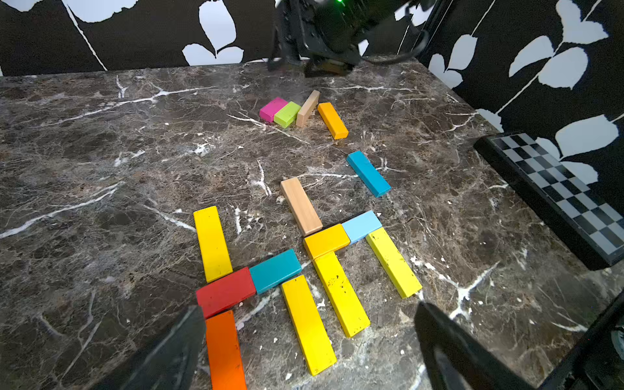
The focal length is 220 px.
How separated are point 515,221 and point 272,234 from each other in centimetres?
44.7

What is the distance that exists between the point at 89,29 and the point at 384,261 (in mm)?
645

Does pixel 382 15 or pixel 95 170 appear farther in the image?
pixel 95 170

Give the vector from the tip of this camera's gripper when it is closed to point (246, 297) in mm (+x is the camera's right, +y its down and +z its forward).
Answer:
(-68, 65, 154)

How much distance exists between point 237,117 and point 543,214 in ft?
2.014

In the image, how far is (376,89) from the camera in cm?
57.7

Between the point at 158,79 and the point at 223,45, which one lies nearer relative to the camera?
the point at 158,79

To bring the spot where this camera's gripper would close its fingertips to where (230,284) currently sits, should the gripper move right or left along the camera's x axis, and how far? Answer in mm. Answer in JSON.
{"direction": "left", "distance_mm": 86}

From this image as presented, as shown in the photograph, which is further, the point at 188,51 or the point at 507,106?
the point at 507,106

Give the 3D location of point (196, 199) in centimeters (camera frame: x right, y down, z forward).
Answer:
(-16.0, 1.3, 31.7)

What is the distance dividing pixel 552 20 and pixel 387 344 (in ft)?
2.422

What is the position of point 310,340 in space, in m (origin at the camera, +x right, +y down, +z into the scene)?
(0.005, 0.153, 0.235)

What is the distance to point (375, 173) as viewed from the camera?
38.6 cm

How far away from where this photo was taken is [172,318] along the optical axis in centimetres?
23.6

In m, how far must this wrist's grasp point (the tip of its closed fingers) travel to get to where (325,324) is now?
0.193

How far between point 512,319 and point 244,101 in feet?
1.825

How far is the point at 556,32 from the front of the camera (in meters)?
0.492

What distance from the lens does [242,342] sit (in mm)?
236

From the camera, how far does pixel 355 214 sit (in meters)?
0.350

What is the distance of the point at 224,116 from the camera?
16.59 inches

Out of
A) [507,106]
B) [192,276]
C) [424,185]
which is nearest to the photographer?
[192,276]

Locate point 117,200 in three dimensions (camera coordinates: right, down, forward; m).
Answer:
(-0.255, 0.014, 0.296)

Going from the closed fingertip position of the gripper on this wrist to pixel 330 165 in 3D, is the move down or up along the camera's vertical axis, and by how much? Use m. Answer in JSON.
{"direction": "up", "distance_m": 0.091}

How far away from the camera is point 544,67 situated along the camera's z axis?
1.712ft

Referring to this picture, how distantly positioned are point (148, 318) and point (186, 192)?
152 millimetres

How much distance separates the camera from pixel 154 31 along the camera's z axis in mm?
451

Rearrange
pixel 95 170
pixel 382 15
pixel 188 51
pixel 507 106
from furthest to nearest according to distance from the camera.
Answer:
pixel 507 106
pixel 188 51
pixel 95 170
pixel 382 15
